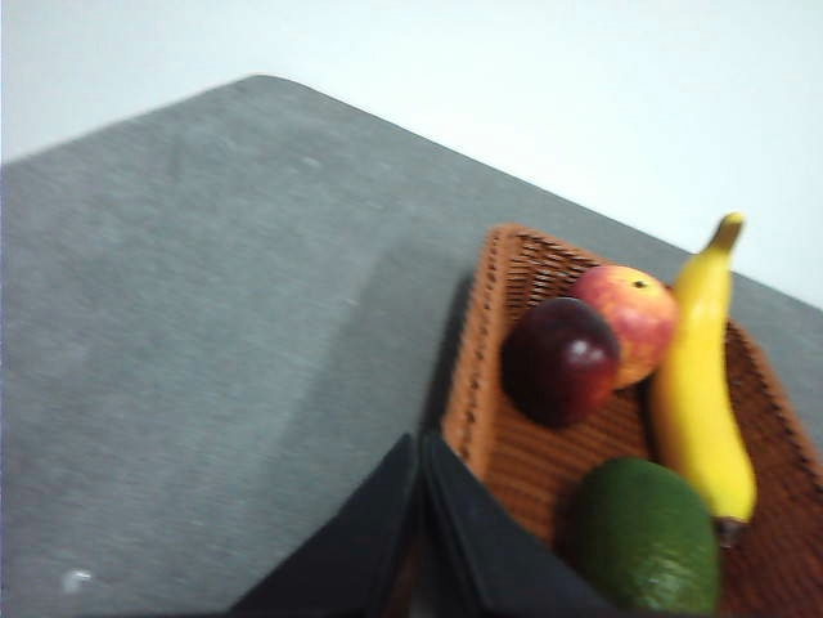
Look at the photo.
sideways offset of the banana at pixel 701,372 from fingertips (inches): right: 6
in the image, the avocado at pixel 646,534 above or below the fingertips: below
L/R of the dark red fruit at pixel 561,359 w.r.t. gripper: right
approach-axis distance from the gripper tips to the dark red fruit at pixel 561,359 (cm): 16
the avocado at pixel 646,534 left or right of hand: right
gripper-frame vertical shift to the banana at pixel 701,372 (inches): down: 3
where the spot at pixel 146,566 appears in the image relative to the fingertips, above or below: below
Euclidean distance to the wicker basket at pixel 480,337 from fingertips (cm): 15
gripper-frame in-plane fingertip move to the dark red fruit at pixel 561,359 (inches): right: 3, down: 2
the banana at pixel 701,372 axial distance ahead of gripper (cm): 20
